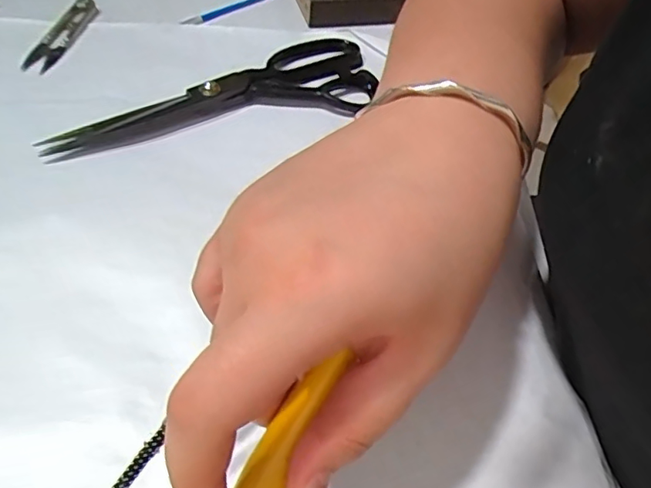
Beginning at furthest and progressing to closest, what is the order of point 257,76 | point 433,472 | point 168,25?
point 168,25 > point 257,76 > point 433,472

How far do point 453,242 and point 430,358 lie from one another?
38 mm

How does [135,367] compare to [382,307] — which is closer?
[382,307]

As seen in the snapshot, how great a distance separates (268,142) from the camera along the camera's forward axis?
1.348ft

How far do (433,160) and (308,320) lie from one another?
0.225 feet

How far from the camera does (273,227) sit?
0.157m

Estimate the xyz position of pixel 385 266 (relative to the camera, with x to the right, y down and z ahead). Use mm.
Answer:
(16, 6, 147)

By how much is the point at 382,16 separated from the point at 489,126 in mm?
343

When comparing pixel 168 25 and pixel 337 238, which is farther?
pixel 168 25

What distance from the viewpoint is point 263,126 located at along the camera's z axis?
1.326ft

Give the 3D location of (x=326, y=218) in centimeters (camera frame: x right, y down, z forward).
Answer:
(0.0, -0.8, 15.6)

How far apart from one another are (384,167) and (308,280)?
0.163 ft

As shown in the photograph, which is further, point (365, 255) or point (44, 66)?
point (44, 66)

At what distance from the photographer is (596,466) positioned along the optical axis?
0.242 meters

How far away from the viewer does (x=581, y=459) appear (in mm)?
243

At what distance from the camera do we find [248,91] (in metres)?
0.394

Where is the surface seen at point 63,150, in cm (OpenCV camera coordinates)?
(-16.7, -5.9, 34.1)

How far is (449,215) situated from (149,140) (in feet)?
0.872

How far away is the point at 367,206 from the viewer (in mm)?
158

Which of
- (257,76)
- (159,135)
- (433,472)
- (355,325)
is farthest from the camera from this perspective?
(257,76)

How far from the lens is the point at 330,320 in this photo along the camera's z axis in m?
0.142

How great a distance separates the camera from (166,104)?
376 millimetres
